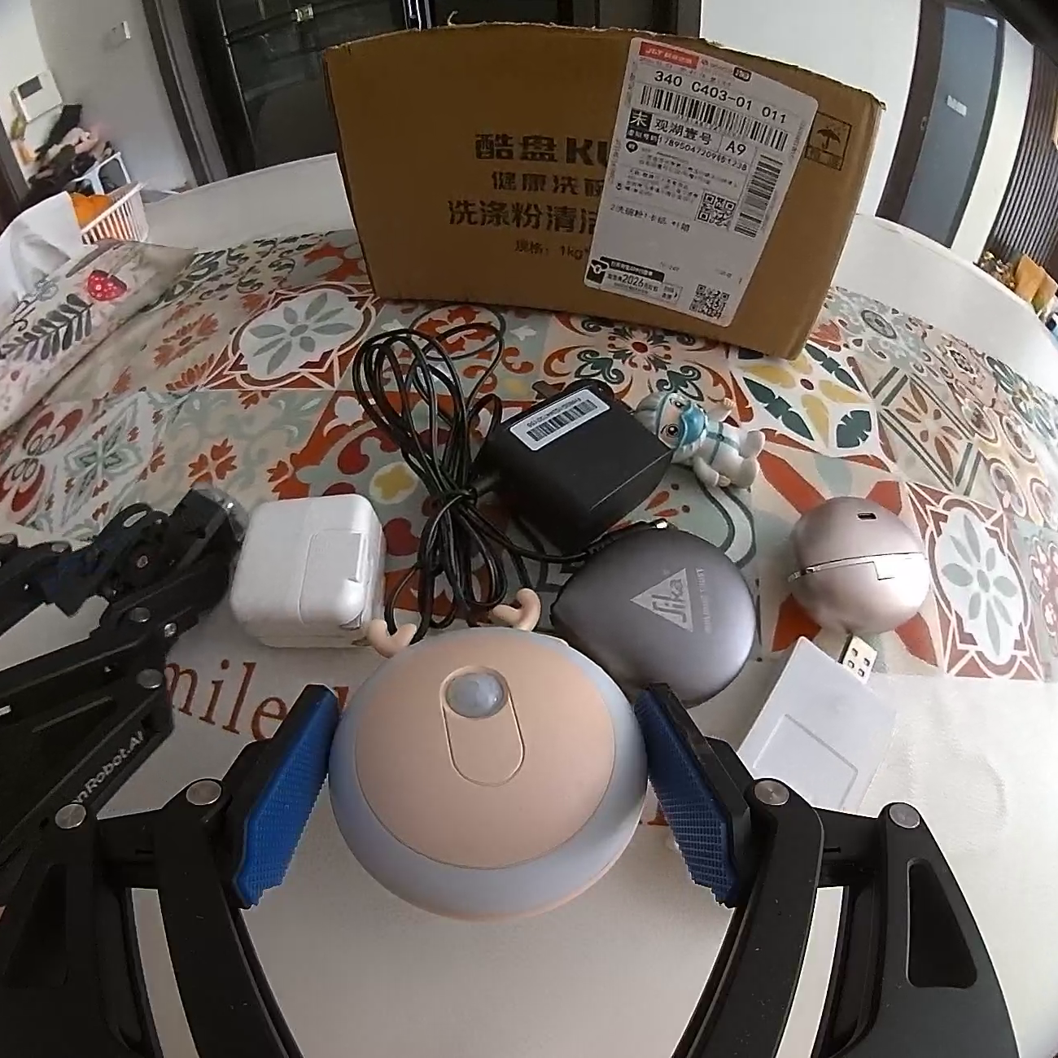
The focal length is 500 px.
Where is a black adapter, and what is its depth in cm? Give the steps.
Pixel: (577, 469)
Opposite edges: (522, 411), (627, 515)
Span in pixels = √((627 − 522)² + (515 − 411)²) = 148 px
Physical span ≈ 4.8 cm
Depth = focal length × physical span ÷ span in pixels = 500 × 4.8 ÷ 148 = 16.2 cm
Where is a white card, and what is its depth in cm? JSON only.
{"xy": [817, 737], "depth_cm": 11.7}
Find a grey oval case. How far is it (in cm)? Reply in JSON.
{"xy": [658, 619], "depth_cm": 12.8}
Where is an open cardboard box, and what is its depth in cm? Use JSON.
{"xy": [593, 172], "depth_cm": 15.3}
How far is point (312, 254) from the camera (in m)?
0.301
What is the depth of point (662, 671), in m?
0.125
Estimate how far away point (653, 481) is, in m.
0.164
